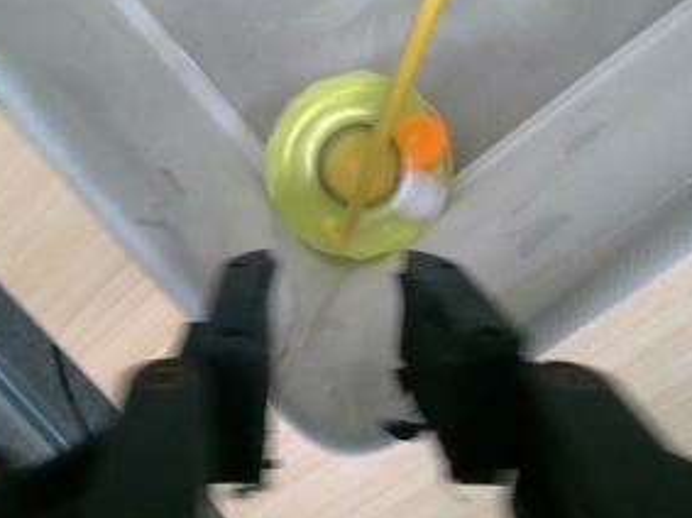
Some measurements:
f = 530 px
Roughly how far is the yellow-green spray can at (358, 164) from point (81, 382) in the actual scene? 40.2 in
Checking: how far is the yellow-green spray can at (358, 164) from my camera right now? 9.5 in
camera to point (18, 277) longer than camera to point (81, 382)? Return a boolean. False
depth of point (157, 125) 7.5 in
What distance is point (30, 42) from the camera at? 5.3 in
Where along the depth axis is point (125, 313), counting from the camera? 12.8 in
